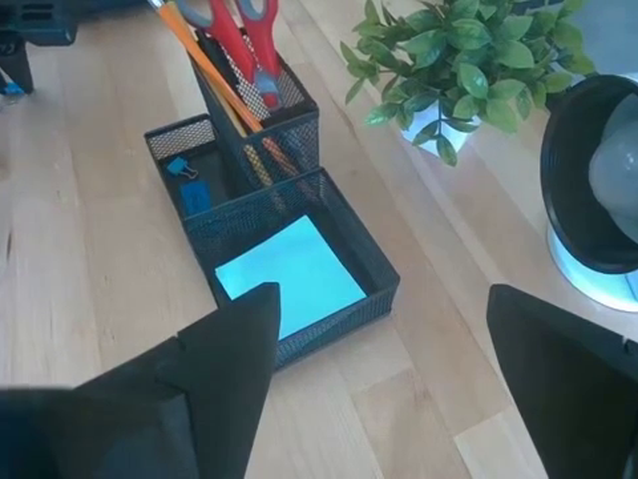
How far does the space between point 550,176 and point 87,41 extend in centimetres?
47.1

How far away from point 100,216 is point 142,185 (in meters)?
0.040

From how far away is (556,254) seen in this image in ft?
1.045

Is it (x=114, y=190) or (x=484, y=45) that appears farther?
(x=114, y=190)

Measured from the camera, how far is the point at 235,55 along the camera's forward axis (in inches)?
10.11

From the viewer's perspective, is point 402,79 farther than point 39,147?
No

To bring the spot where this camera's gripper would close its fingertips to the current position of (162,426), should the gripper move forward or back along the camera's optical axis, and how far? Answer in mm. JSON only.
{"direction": "back", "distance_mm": 54}

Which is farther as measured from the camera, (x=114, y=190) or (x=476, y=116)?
(x=114, y=190)

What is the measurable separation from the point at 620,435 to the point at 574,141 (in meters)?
0.249

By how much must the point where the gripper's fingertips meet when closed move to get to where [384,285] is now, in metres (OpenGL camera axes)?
(0.027, -0.012, -0.178)

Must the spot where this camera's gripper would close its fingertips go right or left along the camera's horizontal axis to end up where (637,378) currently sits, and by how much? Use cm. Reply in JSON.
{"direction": "right", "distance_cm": 2.9}

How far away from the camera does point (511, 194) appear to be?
35.3 cm

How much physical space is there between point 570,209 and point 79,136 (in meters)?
0.402

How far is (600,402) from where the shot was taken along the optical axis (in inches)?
2.54

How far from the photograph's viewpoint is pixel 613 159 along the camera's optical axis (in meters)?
0.234

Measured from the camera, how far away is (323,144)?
0.386 metres

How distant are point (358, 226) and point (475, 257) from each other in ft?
0.337

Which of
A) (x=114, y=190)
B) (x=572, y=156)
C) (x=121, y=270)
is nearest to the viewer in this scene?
(x=572, y=156)

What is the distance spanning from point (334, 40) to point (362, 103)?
4.06 inches

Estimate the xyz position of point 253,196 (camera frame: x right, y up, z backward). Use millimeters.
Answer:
(-45, 30, -300)

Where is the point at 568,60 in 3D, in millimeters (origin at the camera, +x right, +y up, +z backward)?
(170, 122, -281)

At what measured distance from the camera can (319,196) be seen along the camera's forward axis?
0.323 m

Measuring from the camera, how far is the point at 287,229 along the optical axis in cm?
31.9

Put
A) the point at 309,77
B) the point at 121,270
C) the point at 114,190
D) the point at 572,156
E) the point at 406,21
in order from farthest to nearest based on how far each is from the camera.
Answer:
the point at 309,77
the point at 114,190
the point at 121,270
the point at 406,21
the point at 572,156

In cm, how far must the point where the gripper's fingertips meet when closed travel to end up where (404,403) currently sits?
18.4

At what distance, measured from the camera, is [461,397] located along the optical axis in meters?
0.269

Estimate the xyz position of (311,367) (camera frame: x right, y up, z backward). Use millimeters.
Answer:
(-4, -83, -281)
